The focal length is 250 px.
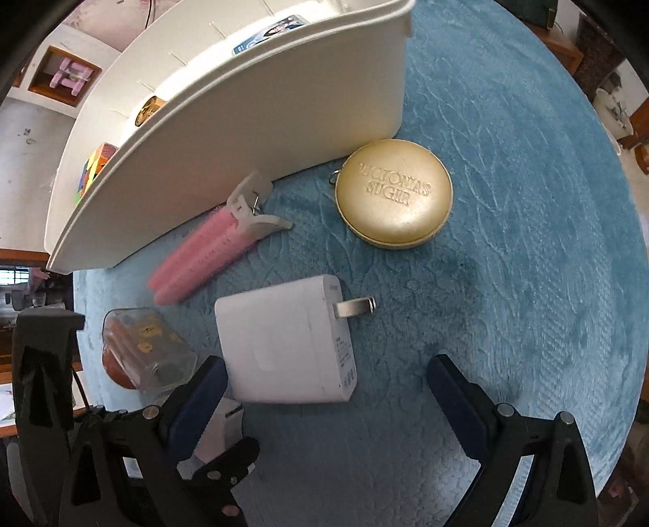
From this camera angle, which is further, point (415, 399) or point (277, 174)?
point (277, 174)

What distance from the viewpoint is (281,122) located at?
0.298 feet

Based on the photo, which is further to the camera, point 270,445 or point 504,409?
point 270,445

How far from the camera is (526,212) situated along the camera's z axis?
10.3 cm

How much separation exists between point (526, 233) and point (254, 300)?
0.145 m

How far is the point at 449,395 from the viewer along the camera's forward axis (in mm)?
83

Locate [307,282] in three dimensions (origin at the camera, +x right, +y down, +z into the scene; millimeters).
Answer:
(-7, 8, 105)

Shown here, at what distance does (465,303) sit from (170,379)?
18.2cm

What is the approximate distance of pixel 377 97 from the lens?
0.279 ft

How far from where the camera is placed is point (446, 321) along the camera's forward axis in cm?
11.2

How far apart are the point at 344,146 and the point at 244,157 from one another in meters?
0.051

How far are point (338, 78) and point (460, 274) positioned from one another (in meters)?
0.103

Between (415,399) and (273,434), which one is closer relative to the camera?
(415,399)

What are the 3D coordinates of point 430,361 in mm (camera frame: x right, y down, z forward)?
(52, 47, 108)

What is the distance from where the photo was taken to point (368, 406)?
0.389 ft

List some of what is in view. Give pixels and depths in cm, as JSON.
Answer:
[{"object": "white organizer", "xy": [243, 121], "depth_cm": 8.4}, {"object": "white charger", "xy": [284, 345], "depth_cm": 10.5}, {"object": "blue-covered desk", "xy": [528, 202], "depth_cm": 10.3}]

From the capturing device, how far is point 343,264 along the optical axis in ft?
0.429

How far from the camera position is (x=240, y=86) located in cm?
6.4
